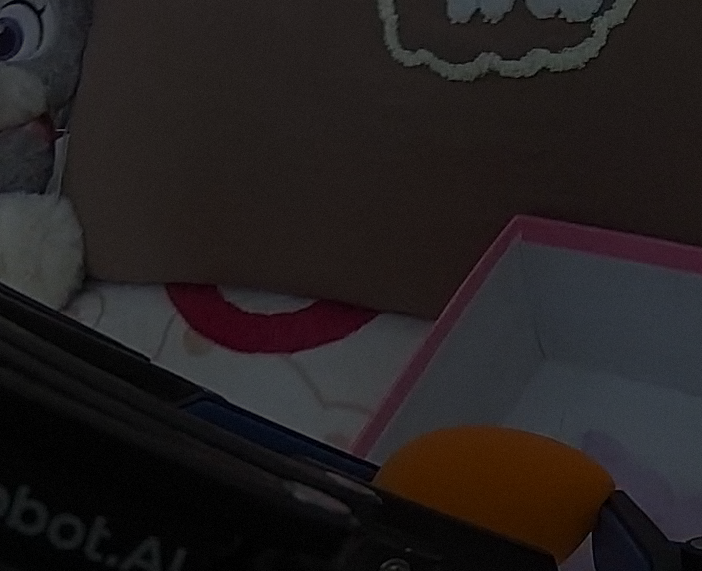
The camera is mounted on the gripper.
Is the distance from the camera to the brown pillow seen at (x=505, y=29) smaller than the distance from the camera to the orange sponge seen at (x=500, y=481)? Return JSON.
{"result": false}
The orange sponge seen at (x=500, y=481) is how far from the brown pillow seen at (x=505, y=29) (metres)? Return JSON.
{"result_m": 0.289}
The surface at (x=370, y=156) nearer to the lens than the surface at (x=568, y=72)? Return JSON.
{"result": false}
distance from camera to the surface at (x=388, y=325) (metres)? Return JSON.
{"result_m": 0.511}
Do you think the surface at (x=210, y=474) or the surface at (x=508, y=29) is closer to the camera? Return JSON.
{"result": "surface at (x=210, y=474)"}
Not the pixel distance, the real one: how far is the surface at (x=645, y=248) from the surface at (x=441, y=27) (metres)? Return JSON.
{"result_m": 0.156}
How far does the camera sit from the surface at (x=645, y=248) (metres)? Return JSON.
{"result_m": 0.353}
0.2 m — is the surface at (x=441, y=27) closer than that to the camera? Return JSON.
{"result": false}
